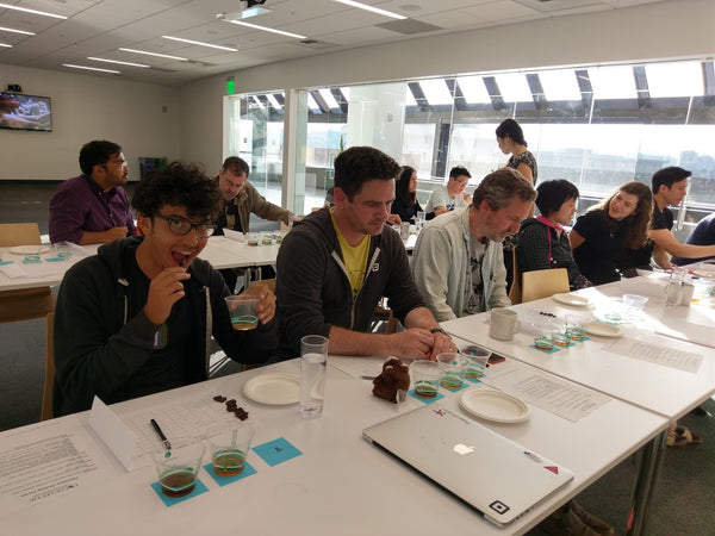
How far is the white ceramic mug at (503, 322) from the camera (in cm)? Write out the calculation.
Edges: (503, 307), (503, 341)
True size across the view ≈ 14.1 cm
Size in the image = 341 - 307 = 34 px
Focal length ≈ 480 px
Distance = focal length · true size / size in the image = 480 · 14.1 / 34 = 199.1 cm
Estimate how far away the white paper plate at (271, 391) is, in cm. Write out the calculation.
Edges: (242, 389), (299, 389)
True size across the view ≈ 16.9 cm
Size in the image = 299 - 242 = 57 px
Distance = focal length · true size / size in the image = 480 · 16.9 / 57 = 142.3 cm
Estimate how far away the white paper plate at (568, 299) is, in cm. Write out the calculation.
Edges: (552, 296), (589, 302)
True size across the view ≈ 20.9 cm
Size in the image = √((589 - 552)² + (302 - 296)²) = 37 px
Distance = focal length · true size / size in the image = 480 · 20.9 / 37 = 271.1 cm
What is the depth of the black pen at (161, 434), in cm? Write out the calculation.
Edges: (151, 419), (170, 450)
True size across the view ≈ 8.6 cm
Size in the image = √((170 - 151)² + (450 - 419)²) = 36 px
Distance = focal length · true size / size in the image = 480 · 8.6 / 36 = 114.7 cm
